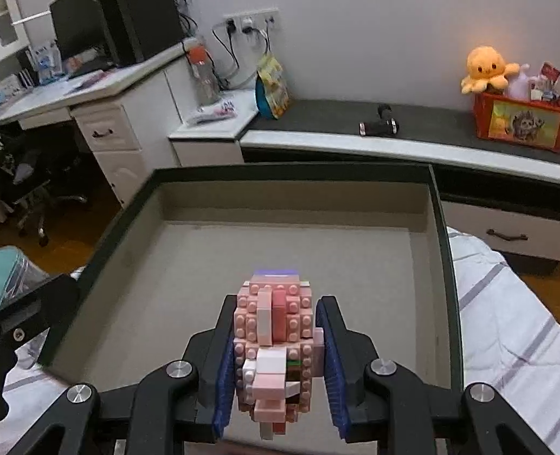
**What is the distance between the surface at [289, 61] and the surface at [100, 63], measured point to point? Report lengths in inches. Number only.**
34.5

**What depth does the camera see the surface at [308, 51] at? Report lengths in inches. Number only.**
45.0

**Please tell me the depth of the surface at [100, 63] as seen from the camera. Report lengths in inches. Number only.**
49.2

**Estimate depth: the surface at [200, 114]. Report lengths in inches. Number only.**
48.2

